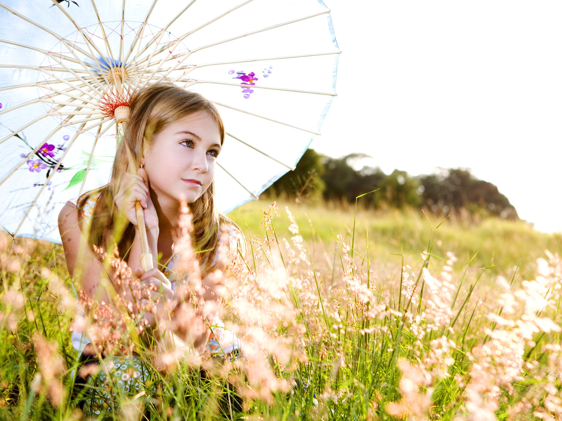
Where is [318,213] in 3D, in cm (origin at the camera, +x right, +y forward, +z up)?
(107, 1138, -8)

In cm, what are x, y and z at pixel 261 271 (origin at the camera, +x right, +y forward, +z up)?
(-9, 194, -30)

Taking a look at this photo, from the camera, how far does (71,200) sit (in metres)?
2.47

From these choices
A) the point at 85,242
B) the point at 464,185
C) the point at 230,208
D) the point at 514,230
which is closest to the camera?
the point at 85,242

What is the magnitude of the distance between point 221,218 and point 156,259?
39.7 inches

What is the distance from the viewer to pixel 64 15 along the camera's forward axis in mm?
2058

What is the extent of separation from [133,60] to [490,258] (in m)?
7.03

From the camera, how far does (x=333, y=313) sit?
1708 mm

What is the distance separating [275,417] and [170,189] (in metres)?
1.33

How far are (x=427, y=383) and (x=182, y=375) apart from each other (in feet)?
2.62

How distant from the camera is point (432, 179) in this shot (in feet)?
119

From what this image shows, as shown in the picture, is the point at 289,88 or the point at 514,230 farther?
the point at 514,230

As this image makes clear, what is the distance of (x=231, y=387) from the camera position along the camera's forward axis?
1942 mm

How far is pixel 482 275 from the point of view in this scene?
512 cm

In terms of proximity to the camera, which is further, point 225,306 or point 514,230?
point 514,230

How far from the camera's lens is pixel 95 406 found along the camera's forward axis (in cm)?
167

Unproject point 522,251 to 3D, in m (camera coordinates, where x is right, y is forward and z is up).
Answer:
(4.53, 7.50, -0.77)

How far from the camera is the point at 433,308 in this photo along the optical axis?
1.60 m

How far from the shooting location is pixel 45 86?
7.45 feet

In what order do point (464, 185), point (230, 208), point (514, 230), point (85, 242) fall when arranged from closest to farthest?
point (85, 242) → point (230, 208) → point (514, 230) → point (464, 185)

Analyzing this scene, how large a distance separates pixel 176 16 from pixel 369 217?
32.7ft

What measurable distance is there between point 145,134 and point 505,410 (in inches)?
86.7

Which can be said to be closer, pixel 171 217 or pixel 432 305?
pixel 432 305
